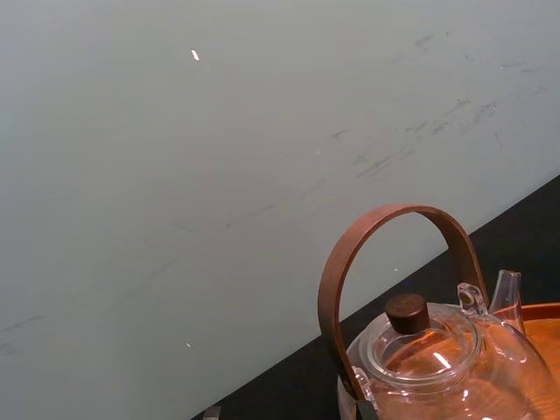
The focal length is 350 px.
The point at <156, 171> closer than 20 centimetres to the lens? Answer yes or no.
No.
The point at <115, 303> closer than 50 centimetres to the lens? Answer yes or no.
Yes.
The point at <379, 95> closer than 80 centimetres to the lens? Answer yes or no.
Yes.
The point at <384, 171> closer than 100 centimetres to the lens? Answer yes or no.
Yes.
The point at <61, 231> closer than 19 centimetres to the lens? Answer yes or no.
No.
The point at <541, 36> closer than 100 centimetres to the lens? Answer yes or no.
Yes.
